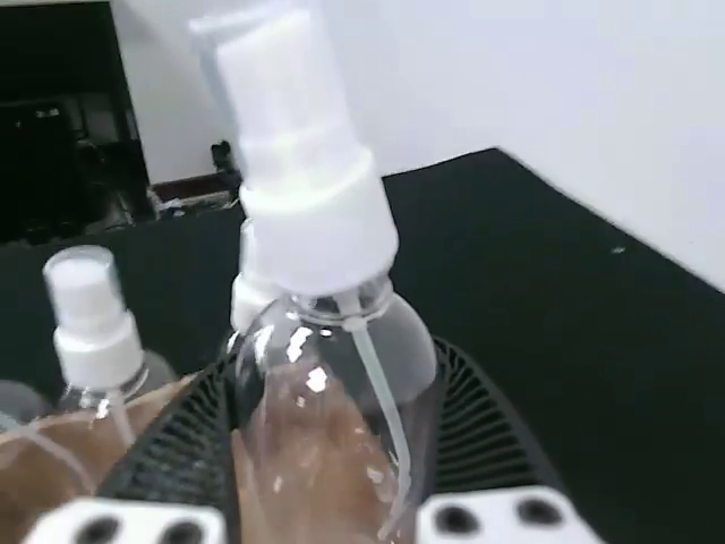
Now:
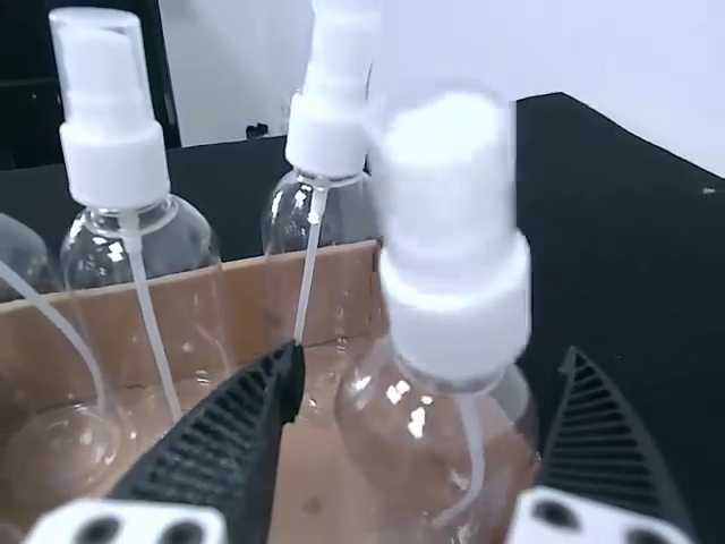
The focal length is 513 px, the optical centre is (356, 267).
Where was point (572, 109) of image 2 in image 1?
[505, 165]
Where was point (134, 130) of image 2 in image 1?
[110, 335]
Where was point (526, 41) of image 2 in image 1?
[464, 93]
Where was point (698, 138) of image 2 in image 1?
[615, 191]
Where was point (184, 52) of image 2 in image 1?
[143, 79]
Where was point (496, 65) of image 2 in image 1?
[440, 111]
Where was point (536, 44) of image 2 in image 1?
[473, 97]
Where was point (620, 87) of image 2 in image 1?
[547, 141]
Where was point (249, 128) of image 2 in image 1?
[214, 147]
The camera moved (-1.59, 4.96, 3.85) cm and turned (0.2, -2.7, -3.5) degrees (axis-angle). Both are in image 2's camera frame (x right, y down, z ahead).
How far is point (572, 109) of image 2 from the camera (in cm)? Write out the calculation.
In image 1: (505, 165)
Lens distortion: small
Without the rotation = (505, 165) rotated by (-0.2, 2.7, 3.5) degrees = (538, 175)
Shift in y = 175 − 109 = 66 px
Pixels from centre = 175 − 267 = -92 px
Depth = (focal length × move down − pixels from centre × move ahead) ÷ shift = (513 × 4.96 − (-92) × 3.85) ÷ 66 = (2544.48 − (-354.2)) ÷ 66 = 2898.68 ÷ 66 = 43.9 cm
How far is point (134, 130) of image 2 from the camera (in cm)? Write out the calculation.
In image 1: (110, 335)
Lens distortion: small
Without the rotation = (110, 335) rotated by (-0.2, 2.7, 3.5) degrees = (135, 321)
Shift in y = 321 − 130 = 191 px
Pixels from centre = 321 − 267 = 54 px
Depth = (focal length × move down − pixels from centre × move ahead) ÷ shift = (513 × 4.96 − 54 × 3.85) ÷ 191 = (2544.48 − 207.9) ÷ 191 = 2336.58 ÷ 191 = 12.2 cm
